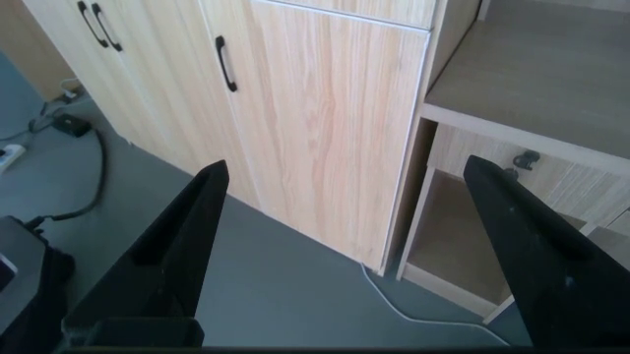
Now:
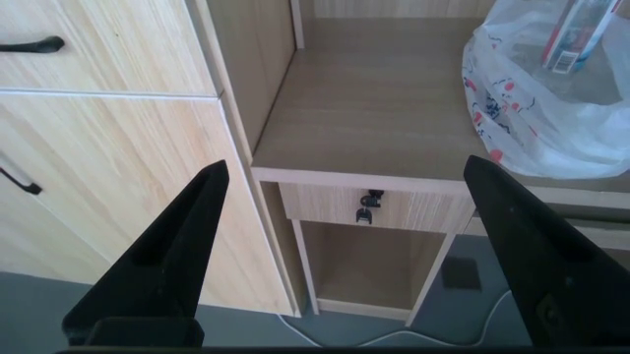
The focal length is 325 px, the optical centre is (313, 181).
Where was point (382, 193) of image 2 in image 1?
[539, 157]
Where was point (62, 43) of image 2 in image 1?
out of view
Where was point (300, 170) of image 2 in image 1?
[468, 116]
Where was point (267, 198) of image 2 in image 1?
[417, 137]
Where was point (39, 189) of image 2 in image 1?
[235, 88]
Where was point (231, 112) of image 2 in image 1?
[429, 48]
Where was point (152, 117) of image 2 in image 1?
[362, 39]
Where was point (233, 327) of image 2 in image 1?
[321, 264]
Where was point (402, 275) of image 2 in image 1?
[496, 271]
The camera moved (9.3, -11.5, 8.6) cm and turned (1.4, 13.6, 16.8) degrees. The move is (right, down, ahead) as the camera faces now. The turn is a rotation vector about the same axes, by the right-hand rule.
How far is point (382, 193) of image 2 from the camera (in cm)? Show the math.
Match in image 1: (539, 157)
Lens distortion: small
Without the rotation = (539, 157) rotated by (-1.4, -13.6, -16.8) degrees = (427, 121)
Parallax in y = 121 - 193 = -72 px
Pixels from centre = 121 - 181 = -60 px
Depth = (focal length * move down - pixels from centre * move ahead) / parallax = (325 * (-11.5) - (-60) * 8.6) / (-72) = (-3737.5 - (-516)) / (-72) = -3221.5 / (-72) = 44.7 cm
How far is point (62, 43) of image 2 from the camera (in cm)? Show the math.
Match in image 1: out of view, so can't triangulate
Depth ≈ 32.8 cm
